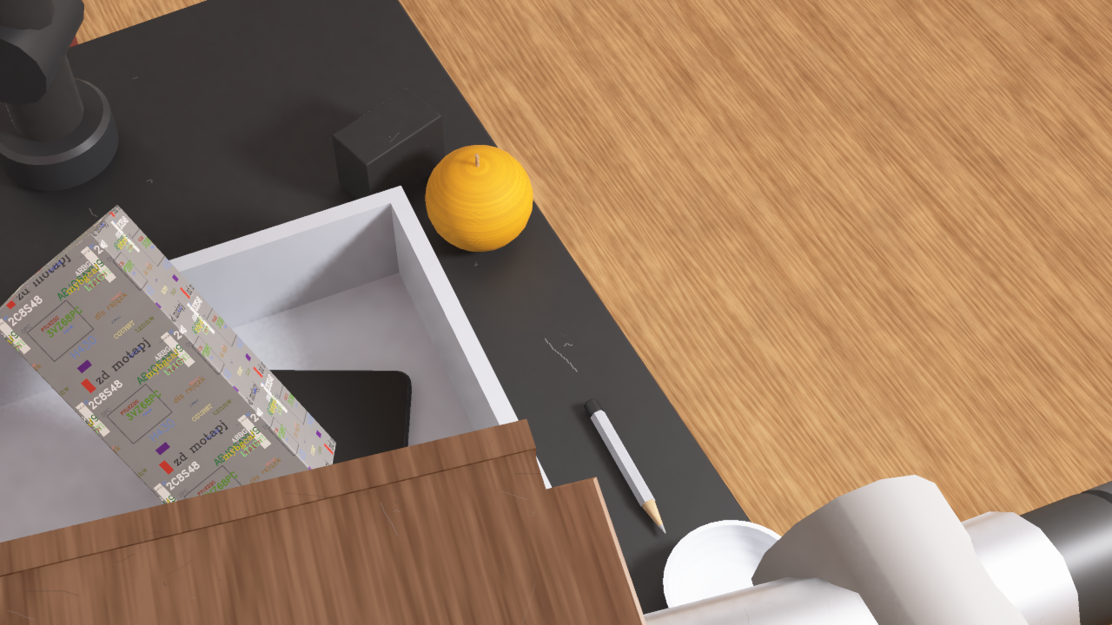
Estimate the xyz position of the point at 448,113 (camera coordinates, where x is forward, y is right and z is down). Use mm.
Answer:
(1211, -77, -143)

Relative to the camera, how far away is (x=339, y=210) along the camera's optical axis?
41.73 inches

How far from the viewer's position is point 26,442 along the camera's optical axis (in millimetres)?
1043

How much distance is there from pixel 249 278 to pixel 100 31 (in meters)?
1.64

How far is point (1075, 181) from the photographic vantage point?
2392 mm

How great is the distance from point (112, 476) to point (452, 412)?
0.21 m

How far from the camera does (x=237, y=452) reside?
3.027ft

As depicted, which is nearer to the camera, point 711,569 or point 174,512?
point 174,512

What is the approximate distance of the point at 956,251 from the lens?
2.32 metres

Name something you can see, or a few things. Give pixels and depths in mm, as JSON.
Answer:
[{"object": "box", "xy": [157, 368], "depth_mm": 907}]

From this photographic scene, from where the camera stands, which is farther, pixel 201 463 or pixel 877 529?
pixel 201 463

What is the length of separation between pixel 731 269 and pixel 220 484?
1444 millimetres

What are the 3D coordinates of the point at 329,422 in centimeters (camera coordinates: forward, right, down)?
(104.2, -14.0, 6.8)

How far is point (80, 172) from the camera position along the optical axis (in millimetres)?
1157

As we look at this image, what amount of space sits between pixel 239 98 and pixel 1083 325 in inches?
54.90

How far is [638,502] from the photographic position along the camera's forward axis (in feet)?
3.35

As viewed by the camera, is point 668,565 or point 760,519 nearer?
point 668,565

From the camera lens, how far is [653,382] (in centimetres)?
107.4
